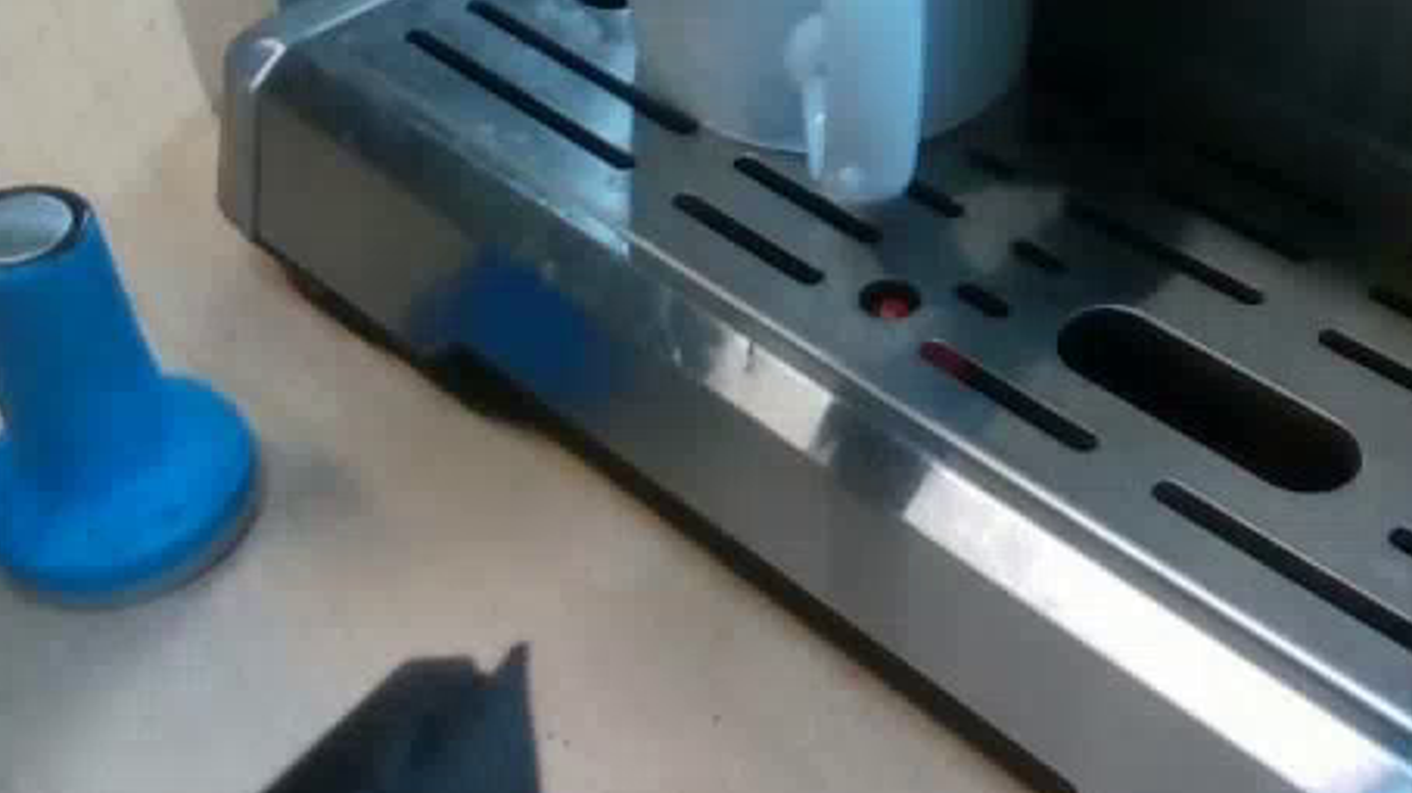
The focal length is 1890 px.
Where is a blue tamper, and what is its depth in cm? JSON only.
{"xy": [94, 433], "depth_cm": 33.9}
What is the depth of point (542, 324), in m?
0.345
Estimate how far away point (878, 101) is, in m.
0.298
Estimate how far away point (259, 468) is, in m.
0.373
